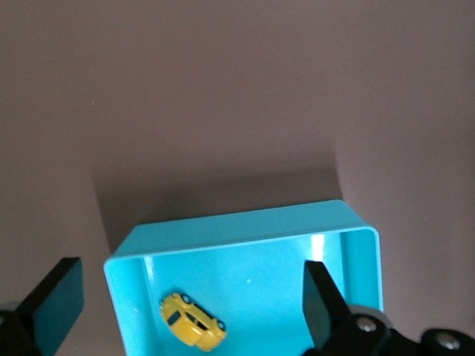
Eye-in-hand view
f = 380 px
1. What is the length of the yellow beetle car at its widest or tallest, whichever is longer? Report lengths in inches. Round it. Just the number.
4
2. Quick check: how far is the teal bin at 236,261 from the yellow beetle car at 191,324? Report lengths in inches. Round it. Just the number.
4
